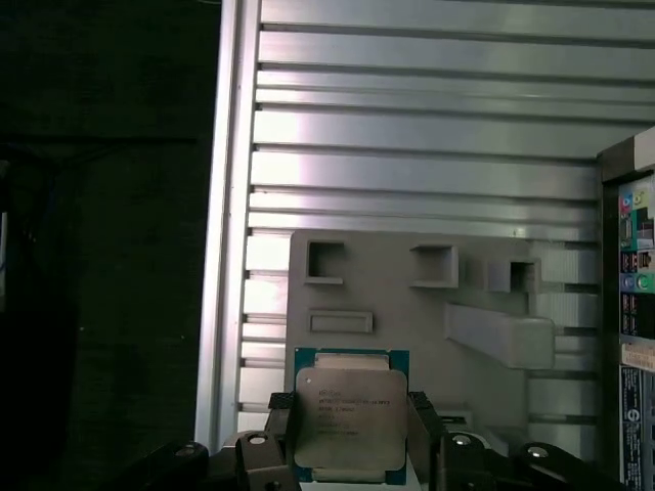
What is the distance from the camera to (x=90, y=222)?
4.006 ft

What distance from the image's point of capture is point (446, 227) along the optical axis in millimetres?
377

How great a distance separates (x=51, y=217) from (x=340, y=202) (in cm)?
119.3

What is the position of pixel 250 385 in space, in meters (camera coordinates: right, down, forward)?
(-0.068, 0.123, 0.367)

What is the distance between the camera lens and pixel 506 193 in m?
0.379

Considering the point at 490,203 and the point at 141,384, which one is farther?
the point at 141,384

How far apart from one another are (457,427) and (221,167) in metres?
0.308

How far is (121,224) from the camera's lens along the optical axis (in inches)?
48.06

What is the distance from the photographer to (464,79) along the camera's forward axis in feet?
1.272

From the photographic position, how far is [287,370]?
362 mm

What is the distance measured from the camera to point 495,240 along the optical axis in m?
0.372

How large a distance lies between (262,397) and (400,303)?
0.151 metres

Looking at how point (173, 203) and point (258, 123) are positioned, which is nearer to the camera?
point (258, 123)

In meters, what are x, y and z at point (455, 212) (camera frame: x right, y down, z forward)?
(0.122, -0.035, 0.379)

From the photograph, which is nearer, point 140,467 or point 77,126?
point 140,467

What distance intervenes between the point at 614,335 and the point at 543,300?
0.063 m

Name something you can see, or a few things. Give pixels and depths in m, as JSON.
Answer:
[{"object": "grey fixture", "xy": [409, 328], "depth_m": 0.364}, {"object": "slatted table", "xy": [409, 132], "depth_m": 0.383}, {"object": "cpu", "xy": [351, 419], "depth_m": 0.152}]

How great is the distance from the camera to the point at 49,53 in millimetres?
1257
